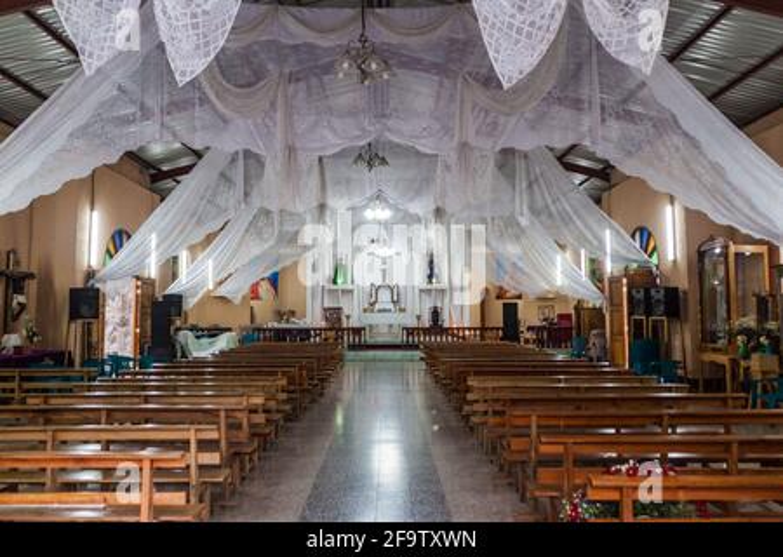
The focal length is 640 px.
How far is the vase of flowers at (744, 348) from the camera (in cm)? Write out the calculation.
Edges: (742, 333), (743, 360)
Actual span ≈ 38.6 cm
Apparent span = √((743 − 742)² + (360 − 333)²) = 27 px
Distance from the camera = focal length × actual span / apparent span = 640 × 38.6 / 27 = 915.0 cm
